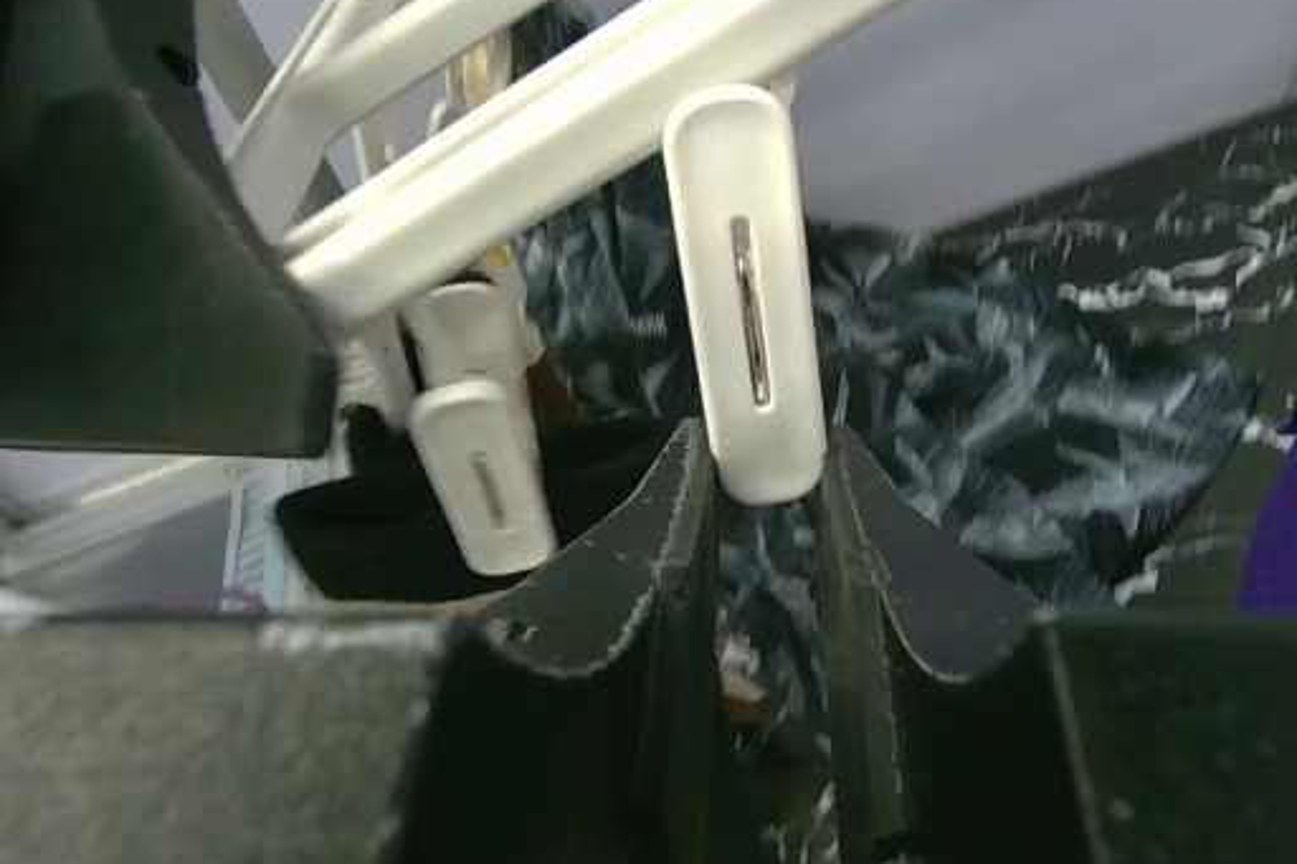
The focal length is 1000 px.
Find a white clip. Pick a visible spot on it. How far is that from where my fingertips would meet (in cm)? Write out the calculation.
Where the fingertips would meet: pixel (768, 447), depth ≈ 14.9 cm
White clip: pixel (728, 135), depth ≈ 11.3 cm
Forward = object depth - fingertip depth = 11.3 - 14.9 = -3.6 cm
Right of the fingertips ≈ -0.4 cm
Down from the fingertips ≈ -4.0 cm
Distance = sqrt(forward^2 + right^2 + down^2) = sqrt((-3.6)^2 + (-0.4)^2 + (-4.0)^2) = 5.4 cm
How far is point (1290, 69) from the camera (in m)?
0.747
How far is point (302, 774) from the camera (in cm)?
3.1
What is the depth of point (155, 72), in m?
0.150
